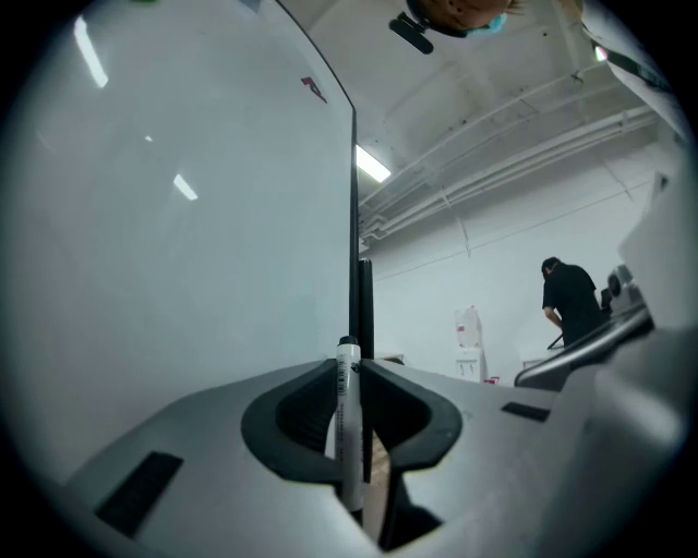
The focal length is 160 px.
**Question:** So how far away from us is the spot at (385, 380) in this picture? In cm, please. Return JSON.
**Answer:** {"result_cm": 7.9}

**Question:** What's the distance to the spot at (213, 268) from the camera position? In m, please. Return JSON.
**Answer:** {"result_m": 0.065}

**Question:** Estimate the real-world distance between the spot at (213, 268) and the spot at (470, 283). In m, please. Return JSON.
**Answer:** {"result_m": 2.553}

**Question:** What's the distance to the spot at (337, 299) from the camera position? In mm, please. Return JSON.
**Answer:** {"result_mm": 161}

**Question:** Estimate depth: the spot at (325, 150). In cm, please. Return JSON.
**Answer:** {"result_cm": 18.1}

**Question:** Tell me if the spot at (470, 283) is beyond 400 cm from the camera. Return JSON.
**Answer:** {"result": false}

